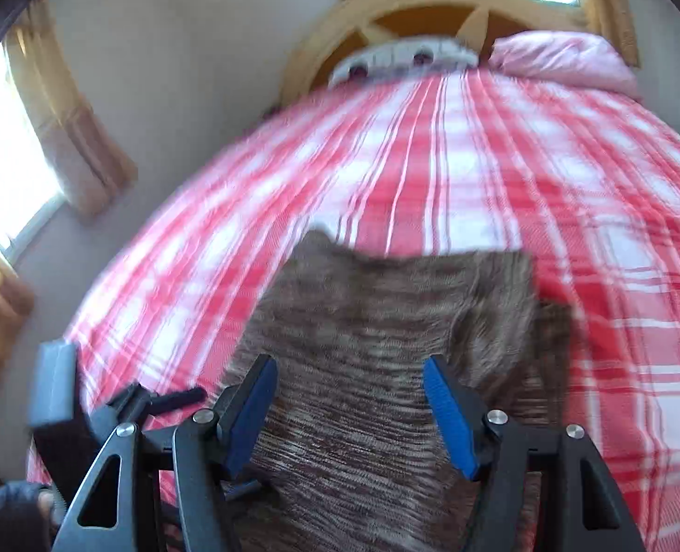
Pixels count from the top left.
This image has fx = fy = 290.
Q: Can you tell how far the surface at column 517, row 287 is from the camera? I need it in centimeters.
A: About 16.6 cm.
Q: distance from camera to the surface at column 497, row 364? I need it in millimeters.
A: That's 143 mm.
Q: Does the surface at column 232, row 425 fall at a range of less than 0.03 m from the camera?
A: No.
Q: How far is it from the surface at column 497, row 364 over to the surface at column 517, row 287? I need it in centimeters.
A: They're about 5.7 cm apart.
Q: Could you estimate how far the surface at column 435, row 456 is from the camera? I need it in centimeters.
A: 12.4 cm.
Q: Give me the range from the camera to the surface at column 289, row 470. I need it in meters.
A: The camera is 0.142 m from the surface at column 289, row 470.
